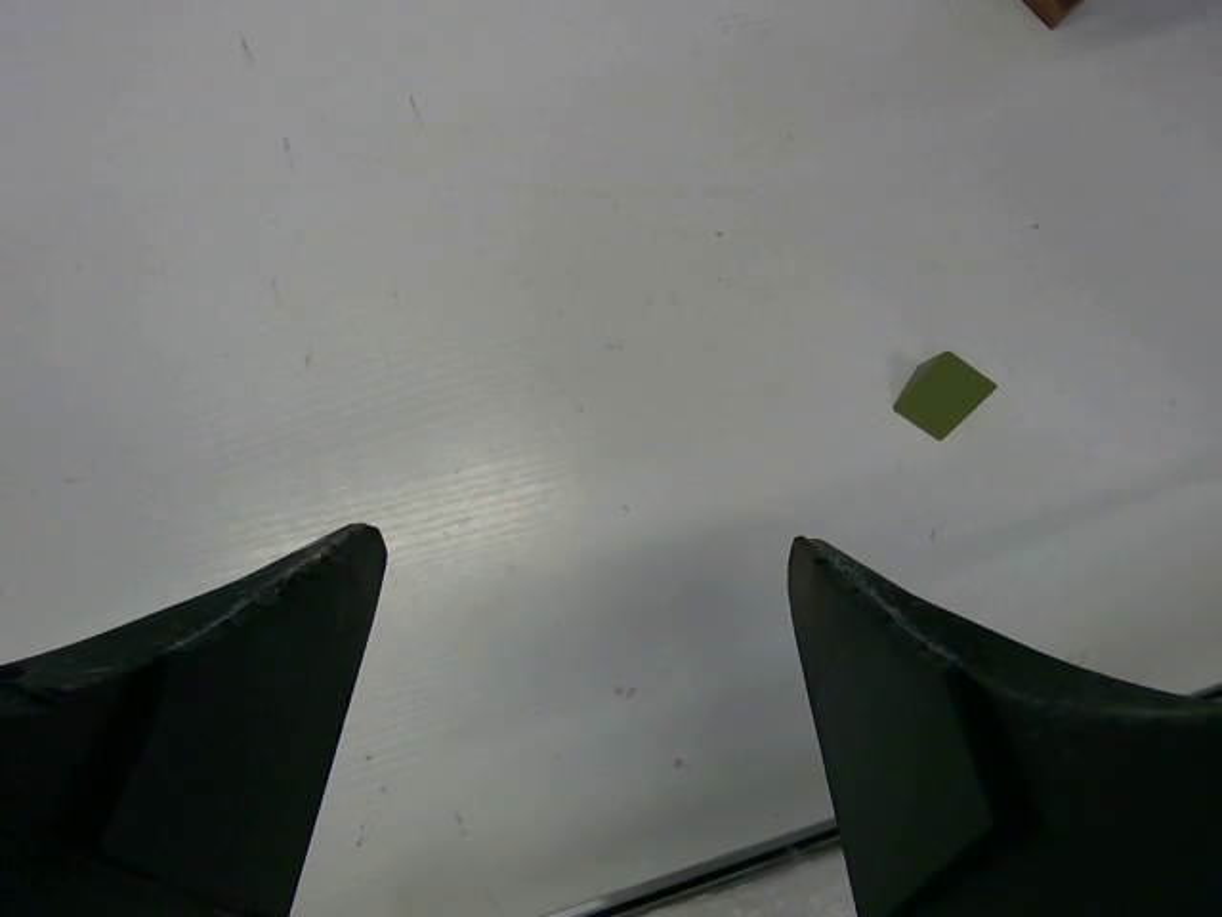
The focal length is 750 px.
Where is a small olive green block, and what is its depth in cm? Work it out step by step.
Location: (948, 386)
Opposite edges: (920, 427), (966, 364)
Span in the image = sqrt((966 - 920)^2 + (427 - 364)^2) = 78 px
Real span: about 3.6 cm
Distance from the camera = focal length * real span / span in the image = 750 * 3.6 / 78 = 34.6 cm
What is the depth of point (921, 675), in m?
0.087
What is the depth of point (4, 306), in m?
0.338
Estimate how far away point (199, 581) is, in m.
0.331
